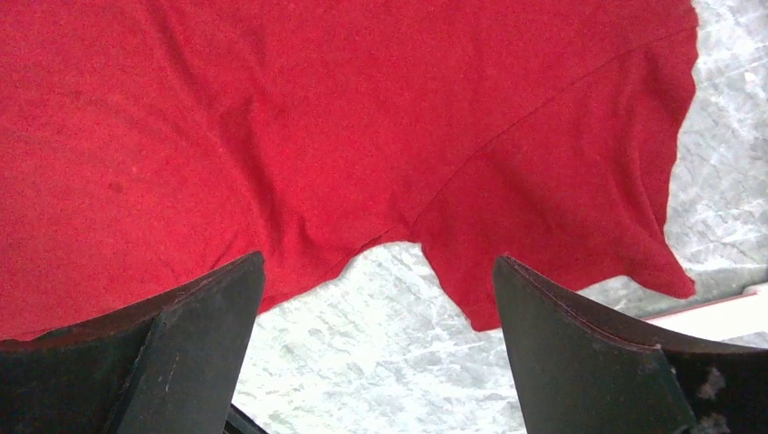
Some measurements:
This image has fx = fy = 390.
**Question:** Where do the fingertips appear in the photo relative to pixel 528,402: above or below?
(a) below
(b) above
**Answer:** (b) above

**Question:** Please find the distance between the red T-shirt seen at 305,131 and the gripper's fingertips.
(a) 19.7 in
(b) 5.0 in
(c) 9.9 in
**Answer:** (b) 5.0 in

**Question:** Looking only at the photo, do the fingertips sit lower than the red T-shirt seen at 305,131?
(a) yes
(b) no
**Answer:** (a) yes

